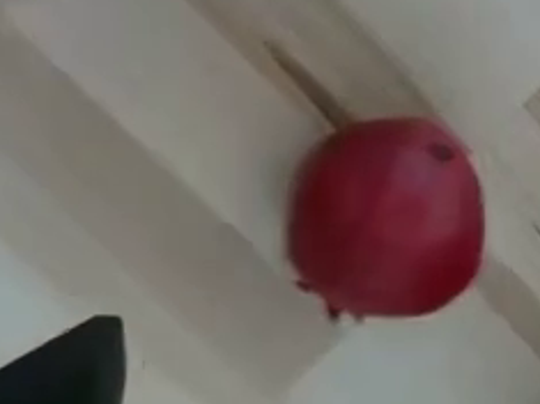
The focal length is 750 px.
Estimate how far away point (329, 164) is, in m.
0.17
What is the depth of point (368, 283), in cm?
17.3
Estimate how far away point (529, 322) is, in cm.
20.7
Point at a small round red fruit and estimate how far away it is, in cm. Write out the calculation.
Location: (387, 214)
Edges: (381, 118), (389, 315)
Apparent size = sqrt((389 - 381)^2 + (315 - 118)^2) = 197 px
True size: about 4.6 cm
Distance = focal length * true size / apparent size = 750 * 4.6 / 197 = 17.5 cm
